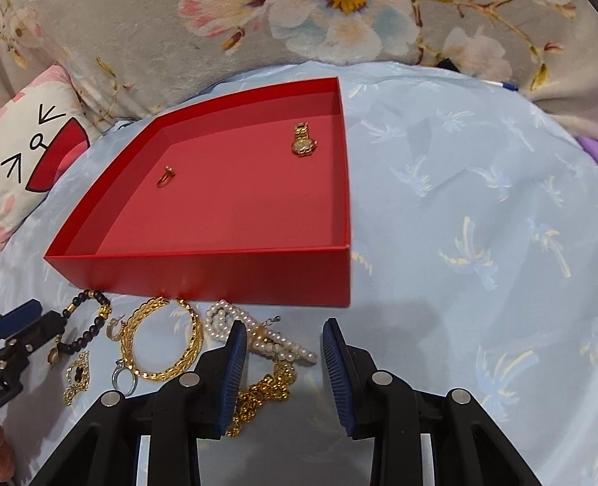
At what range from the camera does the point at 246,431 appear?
4.05 inches

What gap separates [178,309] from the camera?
0.511 feet

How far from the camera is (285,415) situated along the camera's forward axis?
4.21 inches

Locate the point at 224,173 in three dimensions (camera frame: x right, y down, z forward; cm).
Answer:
(-7.1, -6.8, 24.6)

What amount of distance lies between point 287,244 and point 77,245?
0.20 meters

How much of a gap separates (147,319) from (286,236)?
0.11m

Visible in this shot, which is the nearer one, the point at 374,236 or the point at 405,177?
the point at 374,236

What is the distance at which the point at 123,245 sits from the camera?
20.9cm

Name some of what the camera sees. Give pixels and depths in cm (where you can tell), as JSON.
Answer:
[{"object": "gold watch", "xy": [304, 141], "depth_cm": 24.4}, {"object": "gold chain bangle", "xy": [196, 330]}, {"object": "silver ring", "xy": [124, 376]}, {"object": "pearl bracelet", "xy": [291, 350]}, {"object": "gold ring", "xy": [164, 176]}, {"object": "pen", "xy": [501, 84]}]

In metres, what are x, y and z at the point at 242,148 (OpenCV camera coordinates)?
(-0.059, -0.101, 0.270)

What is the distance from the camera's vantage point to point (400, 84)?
0.28 meters

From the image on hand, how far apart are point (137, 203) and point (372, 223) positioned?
0.774 feet

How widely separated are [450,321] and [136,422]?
14.6cm

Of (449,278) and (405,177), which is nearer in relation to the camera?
(449,278)

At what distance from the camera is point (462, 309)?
12.5cm

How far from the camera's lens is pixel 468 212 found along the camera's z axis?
6.62 inches

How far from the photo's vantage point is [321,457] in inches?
3.57
